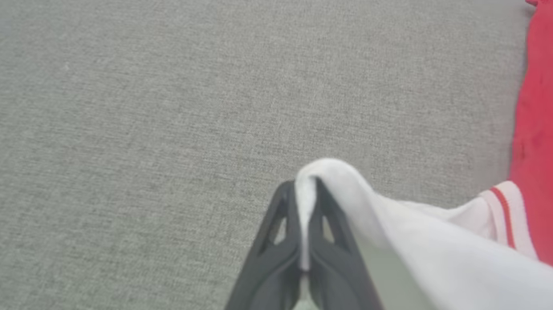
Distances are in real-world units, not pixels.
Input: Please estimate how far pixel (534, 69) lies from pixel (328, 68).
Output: 14.4cm.
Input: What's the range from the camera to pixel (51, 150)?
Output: 19.5cm.
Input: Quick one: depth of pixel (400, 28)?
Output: 28.5cm.
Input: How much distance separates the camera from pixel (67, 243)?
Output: 16.3cm.
